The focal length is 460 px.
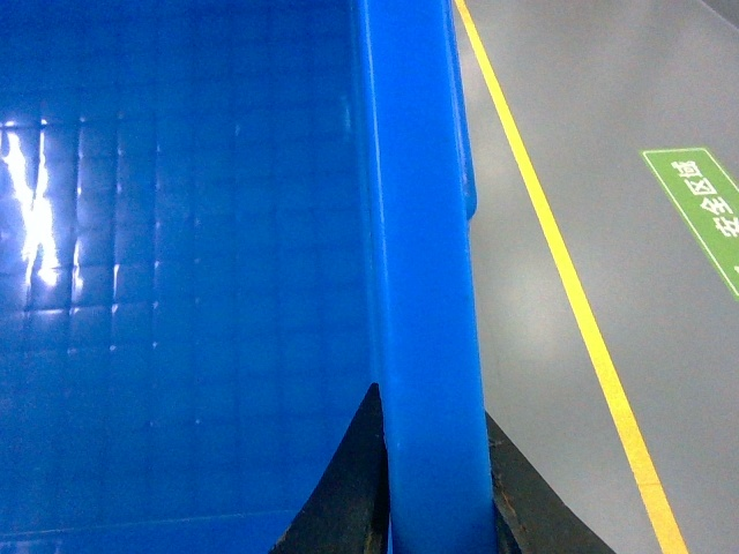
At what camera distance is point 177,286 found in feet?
0.784

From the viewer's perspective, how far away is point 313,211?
24.9 cm

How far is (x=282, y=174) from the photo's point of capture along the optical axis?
0.249 meters

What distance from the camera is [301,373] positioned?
23.2cm

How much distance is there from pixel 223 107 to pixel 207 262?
90 mm

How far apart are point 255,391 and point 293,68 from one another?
187 mm

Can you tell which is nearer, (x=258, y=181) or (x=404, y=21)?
(x=404, y=21)

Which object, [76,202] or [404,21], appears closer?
[404,21]

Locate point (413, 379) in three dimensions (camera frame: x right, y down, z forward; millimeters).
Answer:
(6, 14, 71)

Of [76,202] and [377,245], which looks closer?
[377,245]

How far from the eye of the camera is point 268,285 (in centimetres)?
23.9

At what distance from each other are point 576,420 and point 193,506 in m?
1.253

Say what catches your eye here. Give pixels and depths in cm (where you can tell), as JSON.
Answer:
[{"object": "floor", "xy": [576, 139]}, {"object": "box", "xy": [186, 266], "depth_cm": 24.1}]

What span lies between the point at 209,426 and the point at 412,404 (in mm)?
186

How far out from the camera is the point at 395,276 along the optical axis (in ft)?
0.243

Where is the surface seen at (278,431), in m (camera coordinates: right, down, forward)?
(-0.049, 0.071, 0.226)

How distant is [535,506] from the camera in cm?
6.8

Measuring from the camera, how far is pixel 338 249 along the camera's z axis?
25.7cm
